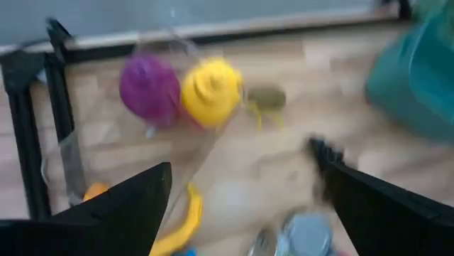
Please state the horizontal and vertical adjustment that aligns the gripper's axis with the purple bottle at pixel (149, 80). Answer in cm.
9.2cm left and 2.3cm up
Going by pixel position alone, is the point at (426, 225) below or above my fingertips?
below
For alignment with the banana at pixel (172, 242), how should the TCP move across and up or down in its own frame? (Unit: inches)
4.0in left and 9.5in down
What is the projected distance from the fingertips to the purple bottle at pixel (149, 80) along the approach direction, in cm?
about 14.1cm
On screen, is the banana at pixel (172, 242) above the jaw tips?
no
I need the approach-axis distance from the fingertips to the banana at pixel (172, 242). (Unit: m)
about 0.188m
